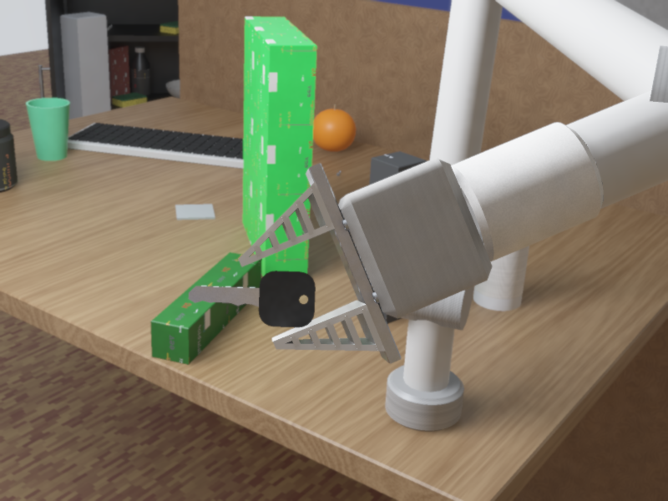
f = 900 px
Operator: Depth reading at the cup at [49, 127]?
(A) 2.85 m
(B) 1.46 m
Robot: (B)
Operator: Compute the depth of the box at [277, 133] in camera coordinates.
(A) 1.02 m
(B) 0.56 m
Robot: (A)
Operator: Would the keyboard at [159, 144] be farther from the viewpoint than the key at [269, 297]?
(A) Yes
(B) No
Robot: (A)
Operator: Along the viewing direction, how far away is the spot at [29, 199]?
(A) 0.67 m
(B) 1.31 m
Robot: (B)
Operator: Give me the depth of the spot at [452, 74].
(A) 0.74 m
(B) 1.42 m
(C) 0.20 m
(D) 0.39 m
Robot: (A)
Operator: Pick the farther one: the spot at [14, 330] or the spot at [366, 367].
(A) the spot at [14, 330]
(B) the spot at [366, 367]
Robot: (A)
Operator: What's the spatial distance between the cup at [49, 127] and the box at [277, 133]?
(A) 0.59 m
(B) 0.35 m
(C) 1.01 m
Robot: (A)
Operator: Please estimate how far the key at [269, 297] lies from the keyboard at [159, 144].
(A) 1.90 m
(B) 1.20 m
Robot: (B)
